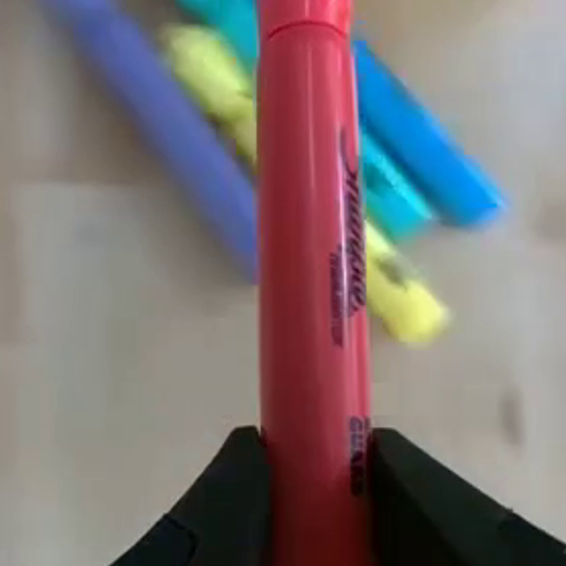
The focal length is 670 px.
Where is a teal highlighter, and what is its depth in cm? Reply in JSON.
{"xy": [406, 218], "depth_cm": 23.3}
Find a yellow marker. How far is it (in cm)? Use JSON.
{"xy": [406, 306], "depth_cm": 22.9}
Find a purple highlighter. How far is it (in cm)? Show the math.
Pixel: (112, 41)
Edges: (147, 136), (189, 104)
Apparent size = √((189 − 147)² + (136 − 104)²) = 53 px
Actual size ≈ 1.7 cm
Depth = focal length × actual size / apparent size = 670 × 1.7 / 53 = 21.5 cm
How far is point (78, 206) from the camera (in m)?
0.207
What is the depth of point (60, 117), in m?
0.204
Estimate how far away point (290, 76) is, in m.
0.104
